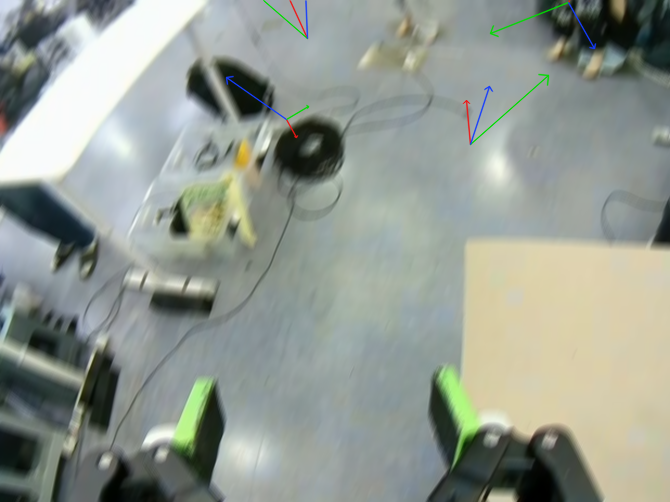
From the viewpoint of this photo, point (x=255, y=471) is 1.3m away.
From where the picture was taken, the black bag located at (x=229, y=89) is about 2.1m away.
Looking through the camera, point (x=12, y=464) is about 1.2m away.
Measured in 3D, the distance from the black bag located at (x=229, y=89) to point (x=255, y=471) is 2.0m.
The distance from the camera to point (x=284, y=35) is 2.9m.
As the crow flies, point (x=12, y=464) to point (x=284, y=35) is 3.5m.
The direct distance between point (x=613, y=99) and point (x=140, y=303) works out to 2.8m.
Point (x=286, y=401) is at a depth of 1.4m.
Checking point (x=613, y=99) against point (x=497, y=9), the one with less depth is point (x=613, y=99).
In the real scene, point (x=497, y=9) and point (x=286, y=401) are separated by 3.1m, point to point.
